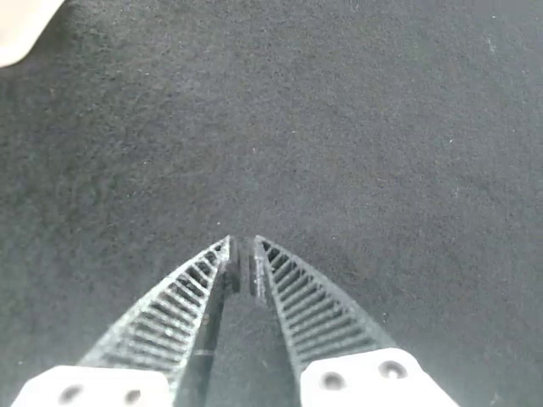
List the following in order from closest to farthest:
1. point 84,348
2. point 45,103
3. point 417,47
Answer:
point 84,348 → point 45,103 → point 417,47

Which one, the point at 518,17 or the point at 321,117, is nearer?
the point at 321,117

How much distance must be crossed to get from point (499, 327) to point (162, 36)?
8.92 inches

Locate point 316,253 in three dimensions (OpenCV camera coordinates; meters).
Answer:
(0.024, 0.027, 0.184)

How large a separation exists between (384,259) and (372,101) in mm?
89

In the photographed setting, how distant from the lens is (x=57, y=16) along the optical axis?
0.188 metres

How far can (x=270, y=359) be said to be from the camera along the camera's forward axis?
0.165 metres

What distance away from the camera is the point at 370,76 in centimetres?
22.3

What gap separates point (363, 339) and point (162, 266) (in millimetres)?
104

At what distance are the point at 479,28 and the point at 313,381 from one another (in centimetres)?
26.9

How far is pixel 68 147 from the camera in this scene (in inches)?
6.75

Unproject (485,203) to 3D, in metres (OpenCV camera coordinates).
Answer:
(0.122, 0.003, 0.215)

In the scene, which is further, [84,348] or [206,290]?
[84,348]

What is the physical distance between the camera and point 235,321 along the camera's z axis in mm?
165

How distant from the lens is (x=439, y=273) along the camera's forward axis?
0.196 meters

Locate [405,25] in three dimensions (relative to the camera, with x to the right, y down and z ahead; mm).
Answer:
(87, -107, 241)

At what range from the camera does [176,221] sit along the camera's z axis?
0.568 feet

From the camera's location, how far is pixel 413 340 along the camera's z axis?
0.182 m

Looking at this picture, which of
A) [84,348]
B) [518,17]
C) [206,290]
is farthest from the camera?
[518,17]

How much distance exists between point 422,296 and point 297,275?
0.108 m

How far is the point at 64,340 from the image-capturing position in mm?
150

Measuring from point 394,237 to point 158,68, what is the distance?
0.147m

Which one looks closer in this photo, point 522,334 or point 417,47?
point 522,334
